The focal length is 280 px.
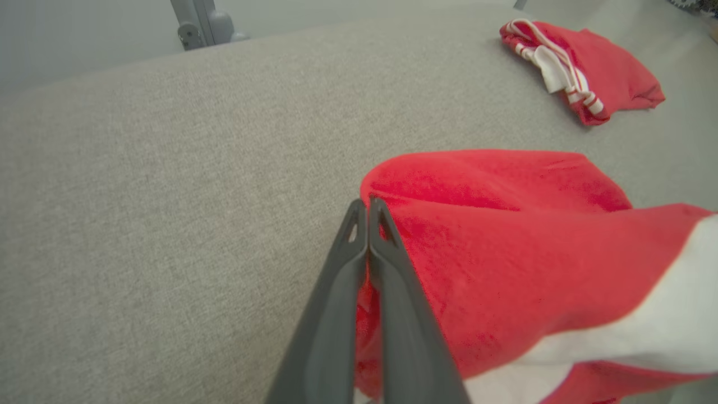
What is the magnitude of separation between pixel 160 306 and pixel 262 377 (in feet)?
0.21

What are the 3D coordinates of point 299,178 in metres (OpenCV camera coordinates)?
(-0.041, -0.011, 0.189)

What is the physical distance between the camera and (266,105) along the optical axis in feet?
0.70

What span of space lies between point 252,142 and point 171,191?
5.9 centimetres

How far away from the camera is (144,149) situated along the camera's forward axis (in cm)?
17.6

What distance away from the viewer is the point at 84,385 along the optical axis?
0.12 meters

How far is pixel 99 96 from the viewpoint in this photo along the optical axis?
0.623 ft

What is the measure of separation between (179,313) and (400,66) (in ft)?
0.91

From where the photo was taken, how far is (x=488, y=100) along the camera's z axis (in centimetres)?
28.2

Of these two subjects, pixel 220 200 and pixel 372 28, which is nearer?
pixel 220 200

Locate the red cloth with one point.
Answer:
[505, 235]

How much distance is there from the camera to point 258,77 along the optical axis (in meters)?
0.23

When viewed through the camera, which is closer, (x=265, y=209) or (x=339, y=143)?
(x=265, y=209)

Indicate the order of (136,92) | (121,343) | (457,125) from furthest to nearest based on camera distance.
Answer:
(457,125)
(136,92)
(121,343)

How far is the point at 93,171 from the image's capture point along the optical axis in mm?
163

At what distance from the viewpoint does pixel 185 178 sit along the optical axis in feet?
0.56

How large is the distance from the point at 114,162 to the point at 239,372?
150 millimetres

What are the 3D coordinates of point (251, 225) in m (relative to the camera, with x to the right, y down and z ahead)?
(-0.064, 0.019, 0.163)
